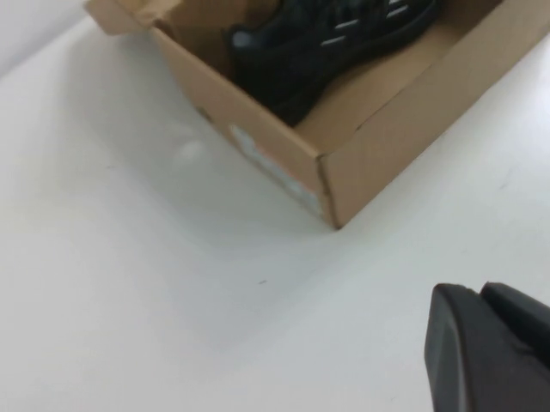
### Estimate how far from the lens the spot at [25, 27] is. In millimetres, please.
About 658 millimetres.

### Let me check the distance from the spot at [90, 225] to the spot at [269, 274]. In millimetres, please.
It comes to 200 millimetres.

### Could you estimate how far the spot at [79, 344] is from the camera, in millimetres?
About 484 millimetres.

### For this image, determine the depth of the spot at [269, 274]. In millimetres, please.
The camera is 470 millimetres from the spot at [269, 274].

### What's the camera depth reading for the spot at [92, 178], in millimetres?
I'd say 563 millimetres.

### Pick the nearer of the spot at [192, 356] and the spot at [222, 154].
The spot at [192, 356] is closer.

